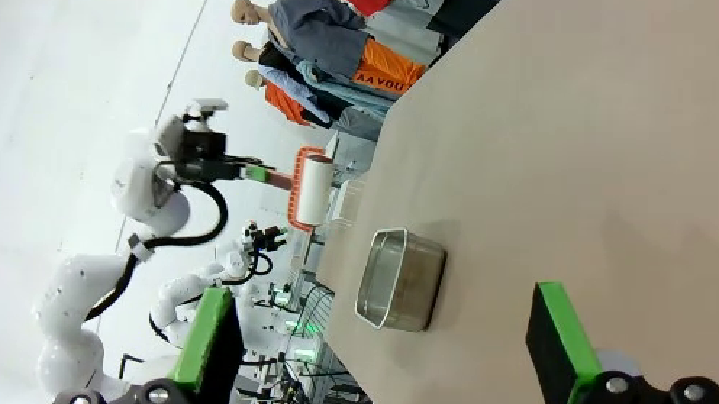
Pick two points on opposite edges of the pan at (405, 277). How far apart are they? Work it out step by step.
Actual size ≈ 11.6 cm
Edge pixels: (389, 328), (414, 233)
Apparent size = √((414 − 389)² + (328 − 233)²) = 98 px
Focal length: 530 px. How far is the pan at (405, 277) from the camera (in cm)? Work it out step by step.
Distance from the camera = focal length × actual size ÷ apparent size = 530 × 11.6 ÷ 98 = 62.7 cm
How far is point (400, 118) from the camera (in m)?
1.142
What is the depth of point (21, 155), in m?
3.126
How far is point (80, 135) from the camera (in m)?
3.321
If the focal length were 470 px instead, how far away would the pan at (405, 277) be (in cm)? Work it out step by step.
Distance from the camera = focal length × actual size ÷ apparent size = 470 × 11.6 ÷ 98 = 55.6 cm
